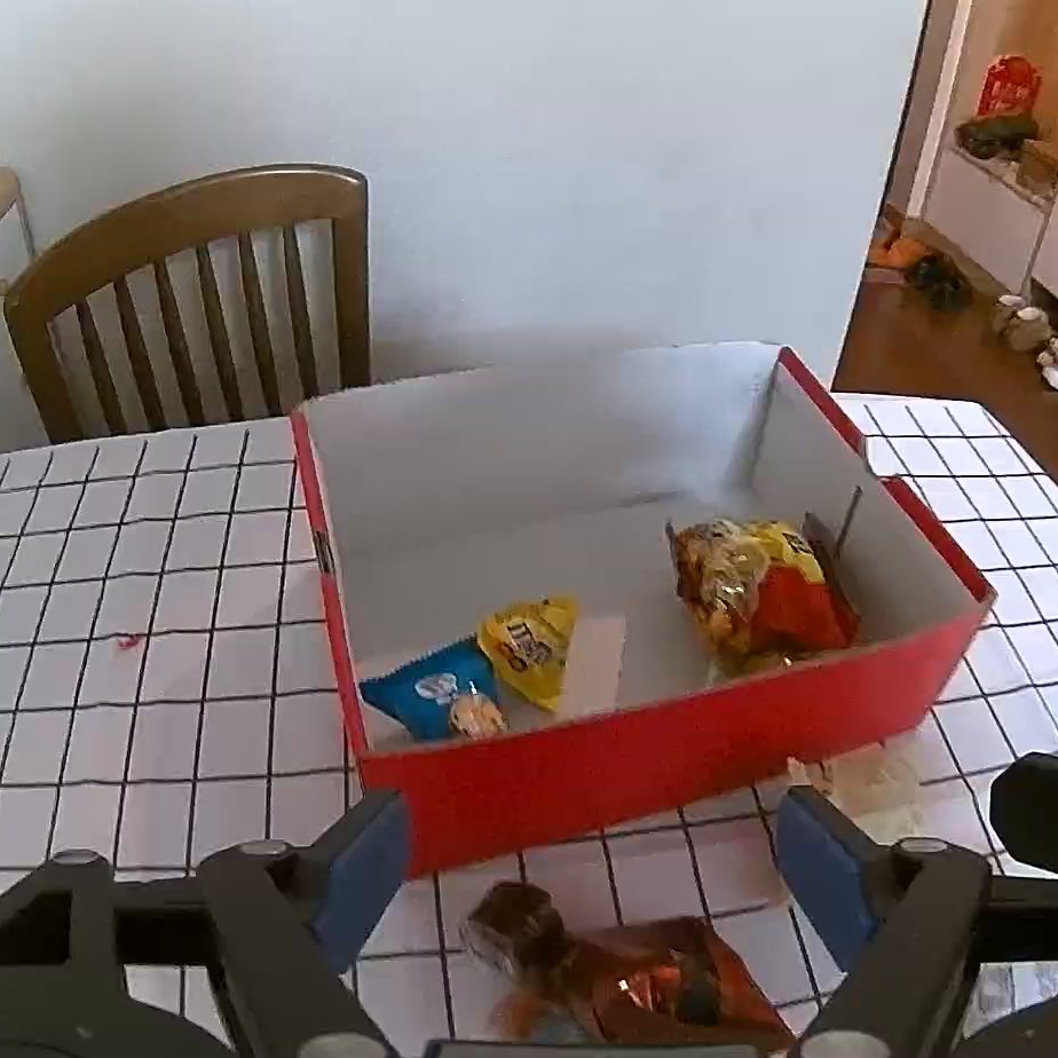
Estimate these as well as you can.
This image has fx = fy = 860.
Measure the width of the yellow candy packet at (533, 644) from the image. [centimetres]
In reality, the yellow candy packet at (533, 644) is 4.6 centimetres wide.

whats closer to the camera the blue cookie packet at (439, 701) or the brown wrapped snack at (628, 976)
Checking the blue cookie packet at (439, 701) against the brown wrapped snack at (628, 976), the one with less depth is the brown wrapped snack.

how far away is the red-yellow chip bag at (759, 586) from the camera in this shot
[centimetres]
The red-yellow chip bag at (759, 586) sits 41.8 centimetres from the camera.

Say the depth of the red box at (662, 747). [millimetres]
The camera sees the red box at (662, 747) at a depth of 326 millimetres.

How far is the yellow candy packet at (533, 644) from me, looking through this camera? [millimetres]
The yellow candy packet at (533, 644) lies at roughly 404 millimetres from the camera.

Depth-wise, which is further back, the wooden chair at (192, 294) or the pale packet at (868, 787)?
Of the pair the wooden chair at (192, 294) and the pale packet at (868, 787), the one farther out is the wooden chair.

